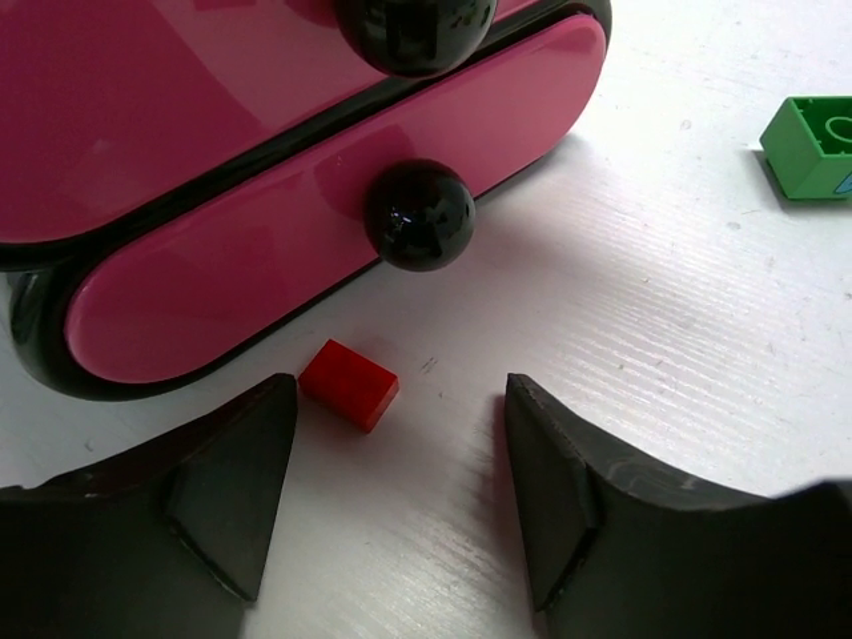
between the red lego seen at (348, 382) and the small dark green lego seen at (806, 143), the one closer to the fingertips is the red lego.
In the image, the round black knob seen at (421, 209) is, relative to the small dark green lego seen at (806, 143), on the left.
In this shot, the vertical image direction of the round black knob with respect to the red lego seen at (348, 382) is up.
